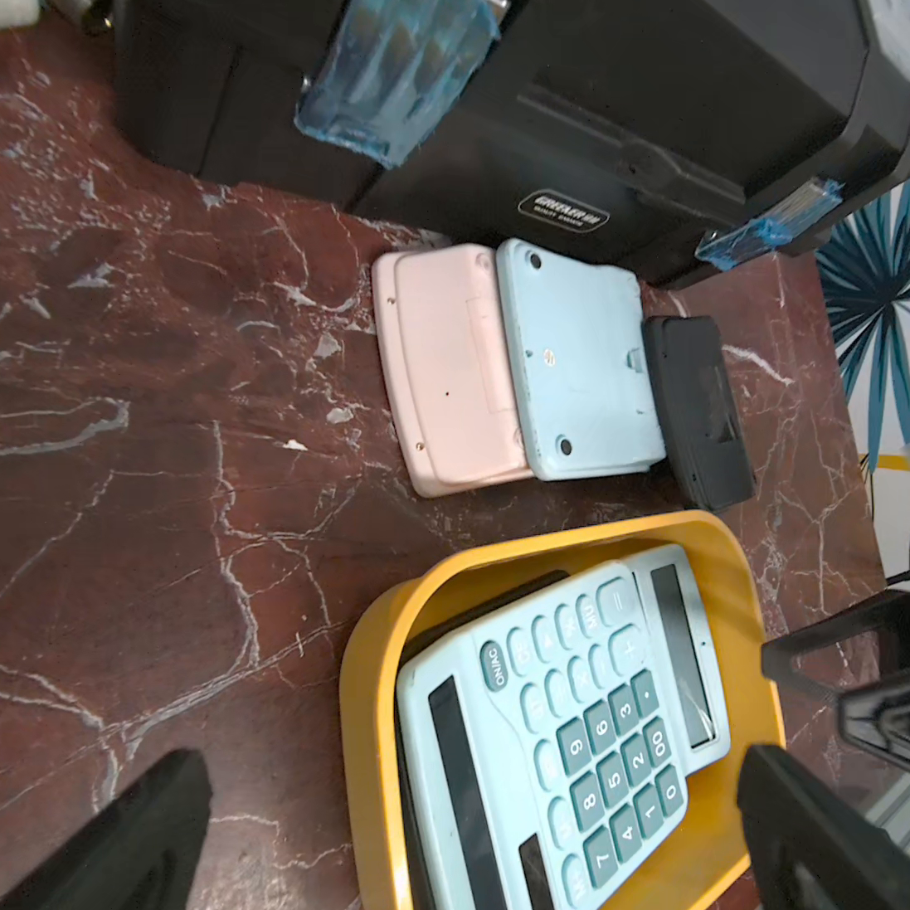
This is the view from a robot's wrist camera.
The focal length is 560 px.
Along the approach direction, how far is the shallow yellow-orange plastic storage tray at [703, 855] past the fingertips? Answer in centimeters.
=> 9.8 centimeters
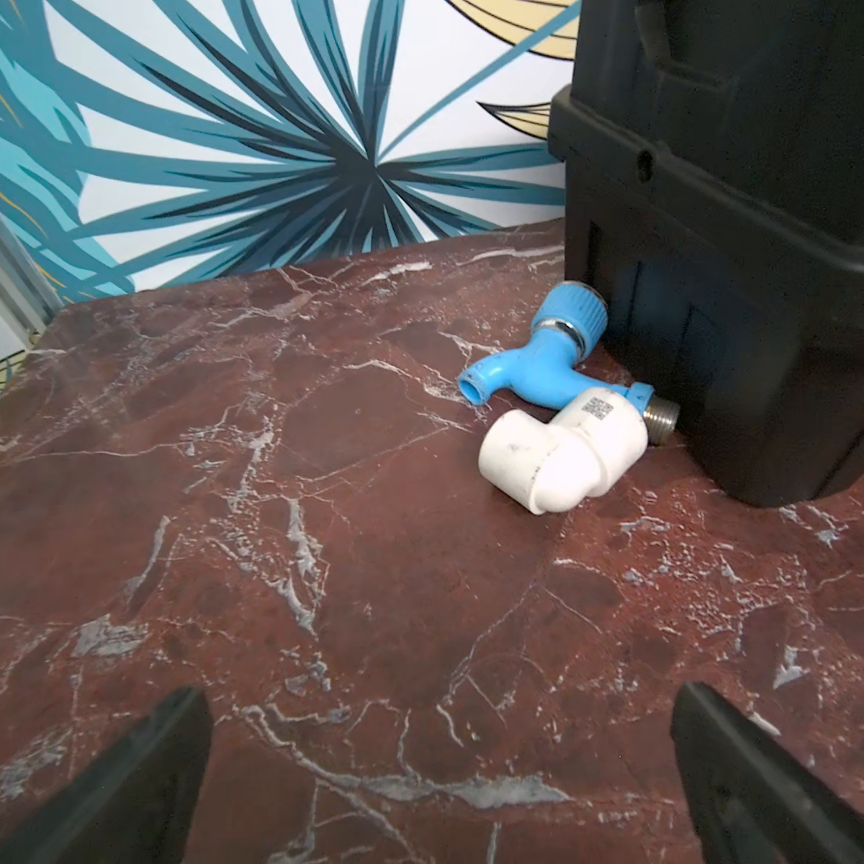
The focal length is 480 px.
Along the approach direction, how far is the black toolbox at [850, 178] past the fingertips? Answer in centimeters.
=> 7.5 centimeters
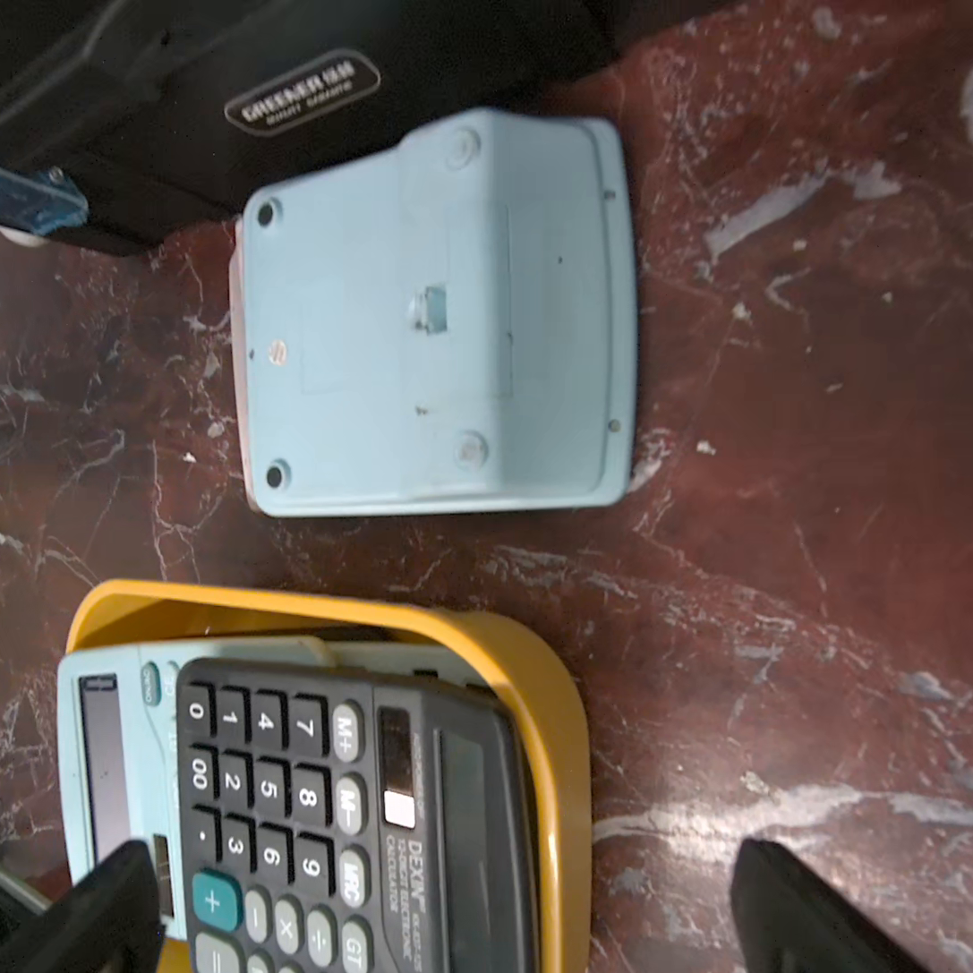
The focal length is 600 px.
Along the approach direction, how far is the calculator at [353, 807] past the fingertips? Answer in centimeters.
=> 7.1 centimeters
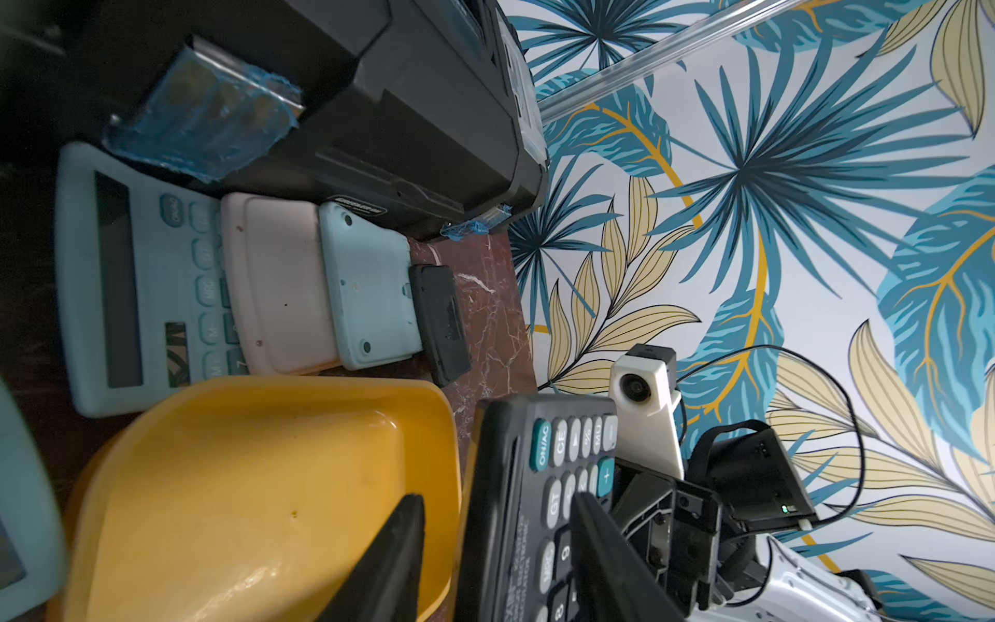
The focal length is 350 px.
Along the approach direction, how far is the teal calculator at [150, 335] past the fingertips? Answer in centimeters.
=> 9.3 centimeters
